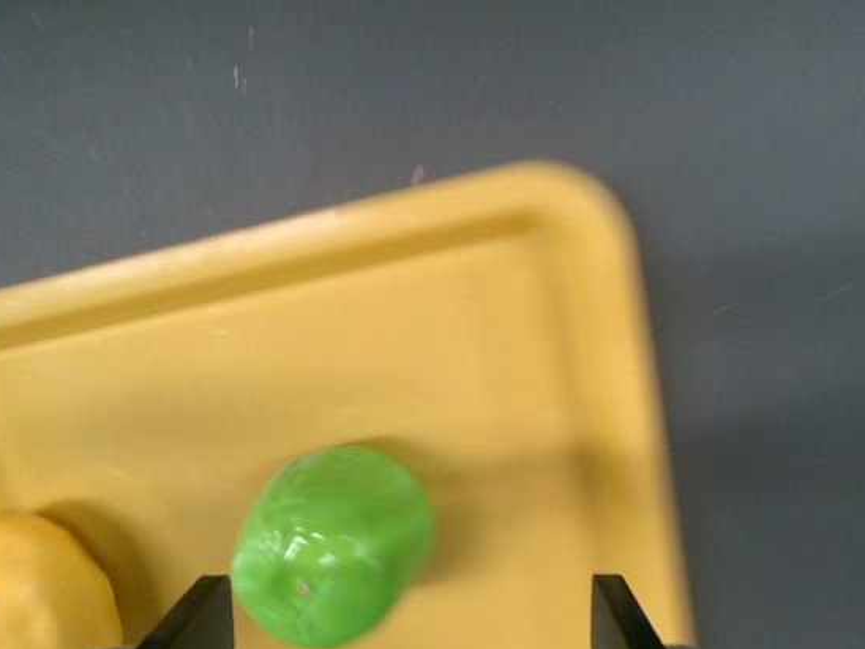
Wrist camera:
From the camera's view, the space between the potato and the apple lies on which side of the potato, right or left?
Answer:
Right
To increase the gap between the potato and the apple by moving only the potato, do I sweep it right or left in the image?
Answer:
Left
